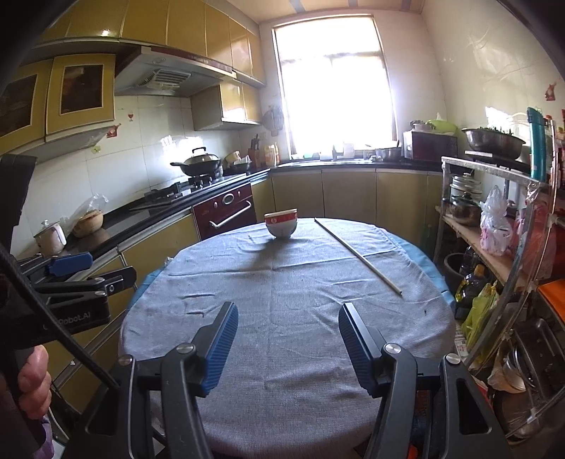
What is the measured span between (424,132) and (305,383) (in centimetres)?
191.5

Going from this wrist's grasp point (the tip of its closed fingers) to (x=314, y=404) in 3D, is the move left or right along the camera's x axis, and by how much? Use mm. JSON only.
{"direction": "right", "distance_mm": 39}

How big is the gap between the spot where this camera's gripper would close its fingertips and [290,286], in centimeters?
39.7

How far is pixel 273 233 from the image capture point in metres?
0.78

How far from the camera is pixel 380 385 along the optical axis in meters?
0.06

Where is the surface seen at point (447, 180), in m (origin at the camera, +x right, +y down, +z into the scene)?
(0.812, -0.342, 0.833)

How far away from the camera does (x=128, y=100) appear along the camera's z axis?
2.932 ft

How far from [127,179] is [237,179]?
0.78 meters

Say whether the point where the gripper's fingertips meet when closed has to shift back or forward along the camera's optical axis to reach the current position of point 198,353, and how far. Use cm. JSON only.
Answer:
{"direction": "back", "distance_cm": 5.2}

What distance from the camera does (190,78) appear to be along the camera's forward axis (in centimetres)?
106.8

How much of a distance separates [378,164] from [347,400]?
1615mm

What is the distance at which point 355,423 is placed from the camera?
0.21 m

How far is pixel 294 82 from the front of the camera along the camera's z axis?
185.0 cm

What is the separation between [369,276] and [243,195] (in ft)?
3.53

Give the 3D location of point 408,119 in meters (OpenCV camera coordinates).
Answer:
(1.223, -1.290, 1.633)

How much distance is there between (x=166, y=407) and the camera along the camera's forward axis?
4.7 cm

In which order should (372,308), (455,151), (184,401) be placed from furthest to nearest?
1. (455,151)
2. (372,308)
3. (184,401)

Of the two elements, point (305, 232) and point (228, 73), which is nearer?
point (305, 232)

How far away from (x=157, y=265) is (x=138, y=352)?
1.664 ft

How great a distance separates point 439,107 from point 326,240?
2096 millimetres

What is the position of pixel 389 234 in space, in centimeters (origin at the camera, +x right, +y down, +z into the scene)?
(36.9, -5.0, 71.4)

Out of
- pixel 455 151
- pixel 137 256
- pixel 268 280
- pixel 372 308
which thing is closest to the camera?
pixel 372 308

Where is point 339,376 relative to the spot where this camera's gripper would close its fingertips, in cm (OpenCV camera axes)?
(8.0, 16.0, 15.8)

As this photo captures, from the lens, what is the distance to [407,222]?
154.5cm

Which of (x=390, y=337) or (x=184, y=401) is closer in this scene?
(x=184, y=401)

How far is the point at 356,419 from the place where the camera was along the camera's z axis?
213mm

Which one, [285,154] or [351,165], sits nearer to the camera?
[351,165]
